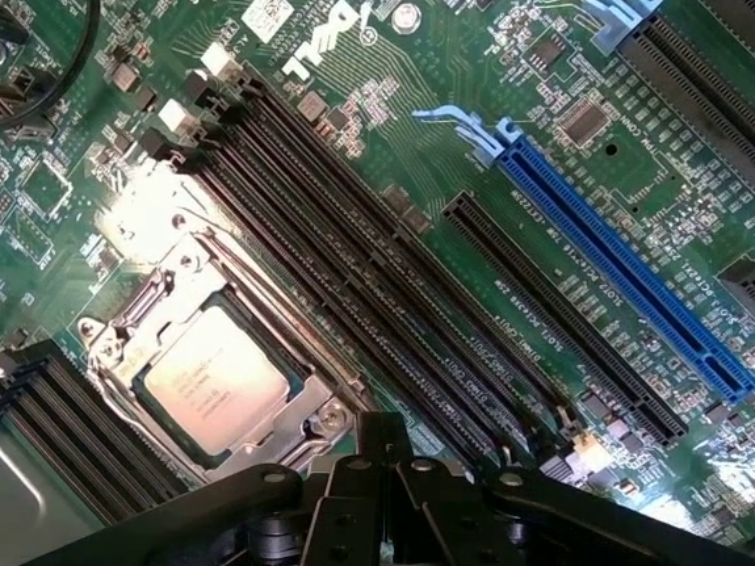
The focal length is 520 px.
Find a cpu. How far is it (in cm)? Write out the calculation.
Position in the image: (215, 373)
Edges: (176, 343), (256, 424)
Apparent size = √((256 − 176)² + (424 − 343)²) = 114 px
True size ≈ 3.8 cm
Distance from the camera = focal length × true size / apparent size = 520 × 3.8 / 114 = 17.3 cm
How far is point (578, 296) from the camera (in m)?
0.147
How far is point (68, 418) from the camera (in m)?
0.196
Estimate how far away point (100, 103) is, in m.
0.171
